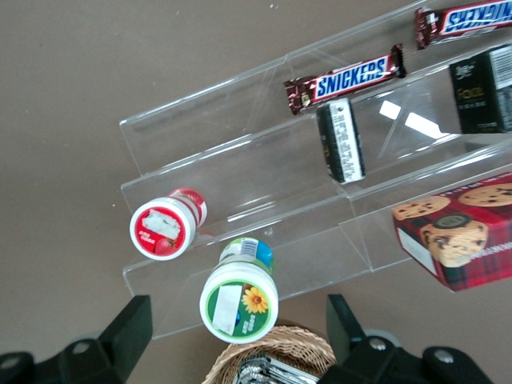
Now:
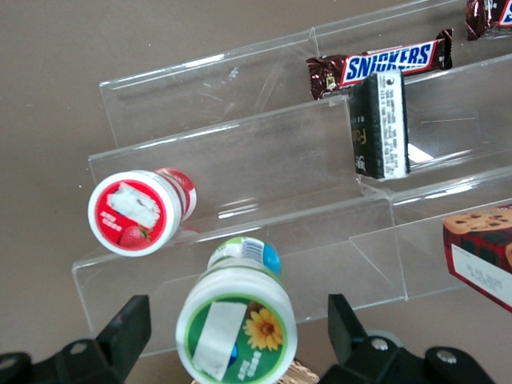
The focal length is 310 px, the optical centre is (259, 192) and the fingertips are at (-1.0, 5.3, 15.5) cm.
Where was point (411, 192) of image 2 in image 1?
[367, 190]
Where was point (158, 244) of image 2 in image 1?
[182, 249]
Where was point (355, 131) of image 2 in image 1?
[322, 145]
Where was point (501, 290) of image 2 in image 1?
[423, 259]
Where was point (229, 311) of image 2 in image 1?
[231, 291]
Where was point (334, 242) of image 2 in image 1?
[312, 233]
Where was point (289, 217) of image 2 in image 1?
[276, 218]
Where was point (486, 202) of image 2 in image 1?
[427, 191]
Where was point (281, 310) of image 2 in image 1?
[265, 287]
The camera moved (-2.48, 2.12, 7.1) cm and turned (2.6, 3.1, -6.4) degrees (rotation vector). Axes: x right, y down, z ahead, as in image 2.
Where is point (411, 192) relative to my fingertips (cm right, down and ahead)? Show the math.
Match in image 1: (367, 190)
Lens distortion: small
Corrected for the turn = (367, 190) rotated by (-2.6, -3.1, 6.4) degrees = (347, 215)
Parallax in x = 347 - 411 = -64 px
Pixels from centre = 347 - 259 = 88 px
Depth = (focal length · move right - pixels from centre · move ahead) / parallax = (310 · (-2.48) - 88 · 7.1) / (-64) = (-768.8 - 624.8) / (-64) = -1393.6 / (-64) = 21.8 cm
Right of the camera = (x - centre x) · depth / focal length = (411 - 259) · 21.8 / 310 = 10.7 cm
Down from the camera = (y - centre y) · depth / focal length = (192 - 192) · 21.8 / 310 = 0.0 cm
From the fingertips = (right, down, depth) - fingertips = (10.7, 0.0, 21.8) - (-1.0, 5.3, 15.5) = (11.7, -5.3, 6.3) cm
Would closing now pinch that exact spot? no
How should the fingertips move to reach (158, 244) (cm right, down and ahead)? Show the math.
Match in image 1: (182, 249)
Lens distortion: small, but the shift is too small to rely on once the turn is undone
Depth ≈ 19.1 cm
Right of the camera = (x - centre x) · depth / focal length = (158 - 259) · 19.1 / 310 = -6.2 cm
Down from the camera = (y - centre y) · depth / focal length = (244 - 192) · 19.1 / 310 = 3.2 cm
From the fingertips = (right, down, depth) - fingertips = (-6.2, 3.2, 19.1) - (-1.0, 5.3, 15.5) = (-5.2, -2.1, 3.6) cm
Would closing now pinch that exact spot? no
